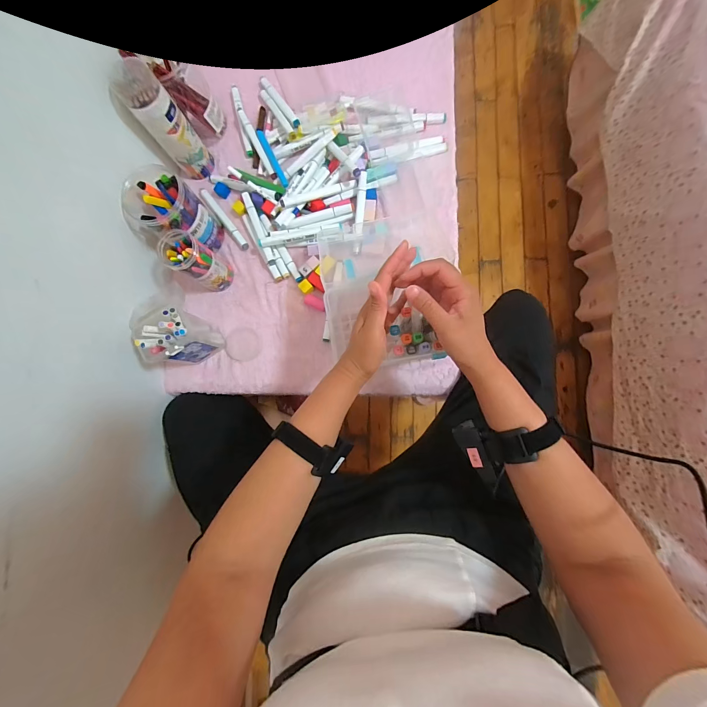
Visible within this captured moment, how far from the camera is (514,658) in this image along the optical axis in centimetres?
20.7

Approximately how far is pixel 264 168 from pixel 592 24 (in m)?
1.130

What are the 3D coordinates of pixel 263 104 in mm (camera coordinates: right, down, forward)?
(-182, -502, 630)

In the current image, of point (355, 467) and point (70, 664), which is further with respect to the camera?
point (355, 467)

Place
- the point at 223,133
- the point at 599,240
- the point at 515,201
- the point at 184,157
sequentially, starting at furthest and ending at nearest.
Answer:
the point at 515,201
the point at 599,240
the point at 223,133
the point at 184,157

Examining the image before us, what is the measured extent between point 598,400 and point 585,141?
0.823 metres

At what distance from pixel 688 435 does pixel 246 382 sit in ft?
2.866

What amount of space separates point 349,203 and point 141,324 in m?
0.406

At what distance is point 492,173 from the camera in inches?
43.55

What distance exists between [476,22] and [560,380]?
53.79 inches

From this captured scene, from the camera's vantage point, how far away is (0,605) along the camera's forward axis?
0.342m

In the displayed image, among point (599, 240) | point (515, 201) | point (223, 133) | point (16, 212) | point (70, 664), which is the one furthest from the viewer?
point (515, 201)

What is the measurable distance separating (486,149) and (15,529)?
1.461 m

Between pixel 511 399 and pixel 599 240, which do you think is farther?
pixel 599 240

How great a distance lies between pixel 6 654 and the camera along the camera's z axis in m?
0.350

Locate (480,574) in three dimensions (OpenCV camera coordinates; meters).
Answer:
(0.132, 0.231, 0.326)

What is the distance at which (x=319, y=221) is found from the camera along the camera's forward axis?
57.5 centimetres

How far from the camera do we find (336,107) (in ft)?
1.967

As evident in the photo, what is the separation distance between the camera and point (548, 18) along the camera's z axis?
1193 millimetres

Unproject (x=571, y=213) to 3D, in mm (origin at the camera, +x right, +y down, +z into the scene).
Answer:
(729, -468, 1047)

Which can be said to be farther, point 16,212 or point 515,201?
point 515,201

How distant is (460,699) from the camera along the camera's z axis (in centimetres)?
18.2

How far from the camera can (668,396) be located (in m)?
0.661
